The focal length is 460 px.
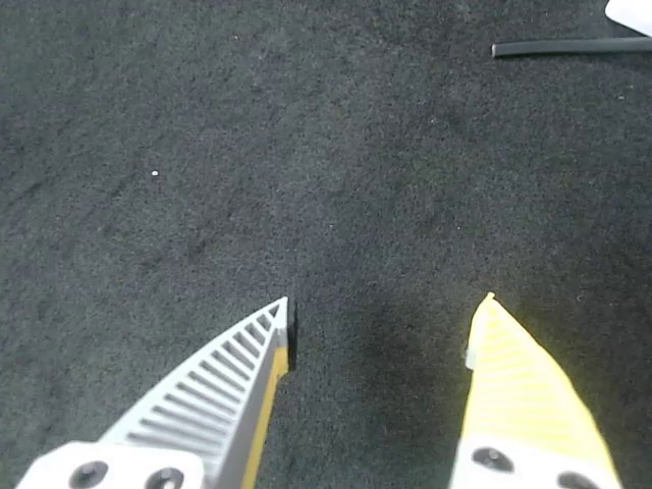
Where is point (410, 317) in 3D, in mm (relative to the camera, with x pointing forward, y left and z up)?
(160, -33, -27)

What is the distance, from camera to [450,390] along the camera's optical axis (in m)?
0.15

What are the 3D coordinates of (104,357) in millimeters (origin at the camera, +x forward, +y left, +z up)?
(164, 74, -42)

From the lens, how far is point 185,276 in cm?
16.7

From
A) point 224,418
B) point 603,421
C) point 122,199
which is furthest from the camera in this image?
point 122,199

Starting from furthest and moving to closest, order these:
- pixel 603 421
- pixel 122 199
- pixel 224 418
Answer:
pixel 122 199
pixel 603 421
pixel 224 418

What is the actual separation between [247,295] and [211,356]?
6.2cm

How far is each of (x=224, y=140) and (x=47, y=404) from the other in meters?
0.11

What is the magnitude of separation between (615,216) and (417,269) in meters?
0.07

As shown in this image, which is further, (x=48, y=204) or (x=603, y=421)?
(x=48, y=204)

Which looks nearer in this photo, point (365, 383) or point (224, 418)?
point (224, 418)

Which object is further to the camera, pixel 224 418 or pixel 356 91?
pixel 356 91

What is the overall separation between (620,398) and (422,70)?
13.2cm

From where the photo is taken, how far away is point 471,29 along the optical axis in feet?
0.58

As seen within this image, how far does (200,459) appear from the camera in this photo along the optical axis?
72 mm

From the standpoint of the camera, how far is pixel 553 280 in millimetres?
159

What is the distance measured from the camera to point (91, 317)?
0.17 m

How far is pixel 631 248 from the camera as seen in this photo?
15.9 cm

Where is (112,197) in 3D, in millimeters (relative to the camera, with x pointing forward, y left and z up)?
(174, 76, 16)

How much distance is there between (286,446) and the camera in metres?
0.15

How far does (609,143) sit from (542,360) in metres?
0.10

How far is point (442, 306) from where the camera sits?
0.16 m

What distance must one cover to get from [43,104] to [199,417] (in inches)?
6.09
